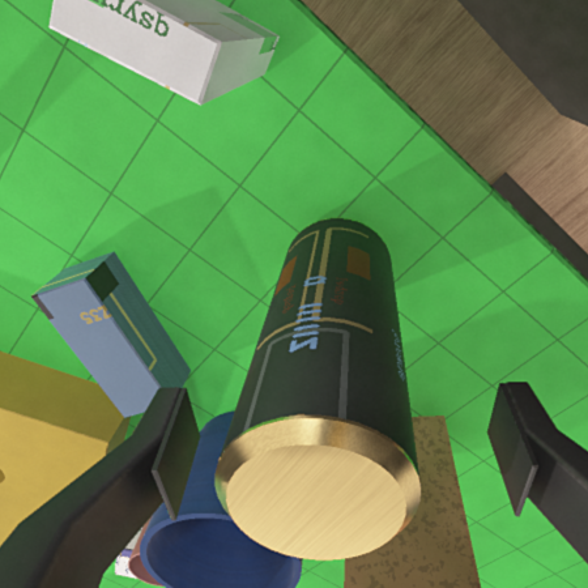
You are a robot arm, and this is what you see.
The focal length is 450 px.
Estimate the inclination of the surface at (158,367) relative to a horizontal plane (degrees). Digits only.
90
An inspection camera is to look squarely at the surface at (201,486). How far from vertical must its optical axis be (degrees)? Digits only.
89
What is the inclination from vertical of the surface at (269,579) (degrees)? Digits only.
1
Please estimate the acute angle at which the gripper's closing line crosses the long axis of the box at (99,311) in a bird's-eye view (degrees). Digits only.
71
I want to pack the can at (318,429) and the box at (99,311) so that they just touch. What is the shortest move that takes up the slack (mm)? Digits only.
80
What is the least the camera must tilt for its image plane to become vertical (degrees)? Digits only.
58
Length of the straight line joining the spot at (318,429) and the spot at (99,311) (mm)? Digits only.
157
